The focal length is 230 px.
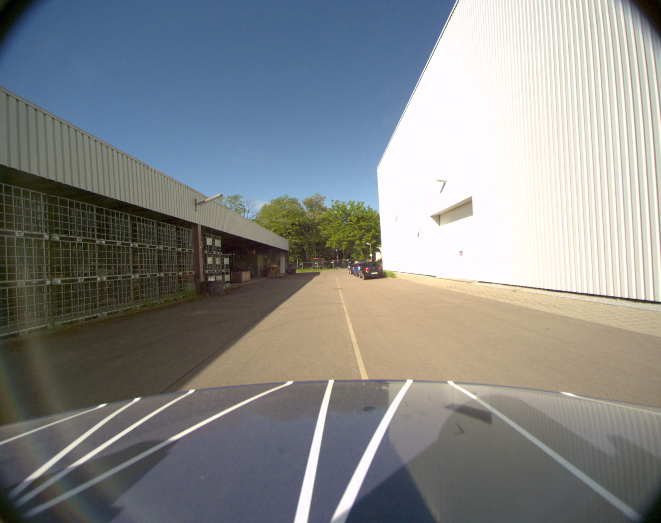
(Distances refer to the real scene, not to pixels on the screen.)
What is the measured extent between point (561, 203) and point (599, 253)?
1814 millimetres

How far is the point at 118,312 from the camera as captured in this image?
7.98 metres

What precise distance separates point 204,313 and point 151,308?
2579 mm

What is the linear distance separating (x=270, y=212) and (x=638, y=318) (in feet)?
154

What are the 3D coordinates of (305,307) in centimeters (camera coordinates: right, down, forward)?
(-102, 168, 901)

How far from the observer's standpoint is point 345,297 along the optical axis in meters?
11.7

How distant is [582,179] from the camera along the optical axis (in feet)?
21.2

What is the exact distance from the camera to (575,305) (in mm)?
6351

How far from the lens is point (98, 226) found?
23.3 ft

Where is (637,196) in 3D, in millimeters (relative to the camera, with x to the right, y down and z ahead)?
(7032, -1559, 5339)

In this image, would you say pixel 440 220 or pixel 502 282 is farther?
pixel 440 220

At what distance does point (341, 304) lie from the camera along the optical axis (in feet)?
31.9

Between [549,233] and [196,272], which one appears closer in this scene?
[549,233]

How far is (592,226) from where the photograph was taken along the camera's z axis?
247 inches

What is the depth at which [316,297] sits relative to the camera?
38.3ft

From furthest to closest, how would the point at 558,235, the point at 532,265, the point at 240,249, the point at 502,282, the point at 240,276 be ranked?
the point at 240,249 > the point at 240,276 > the point at 502,282 > the point at 532,265 > the point at 558,235

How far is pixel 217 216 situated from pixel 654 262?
17617mm

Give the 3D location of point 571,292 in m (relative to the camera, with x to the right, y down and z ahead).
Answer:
(7.16, 0.85, 6.93)

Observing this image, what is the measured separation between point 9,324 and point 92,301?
1.96 meters

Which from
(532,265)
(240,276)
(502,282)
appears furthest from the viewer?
(240,276)

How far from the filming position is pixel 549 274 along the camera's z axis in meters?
7.63

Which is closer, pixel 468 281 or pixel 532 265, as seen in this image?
pixel 532 265

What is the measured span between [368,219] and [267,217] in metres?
23.7
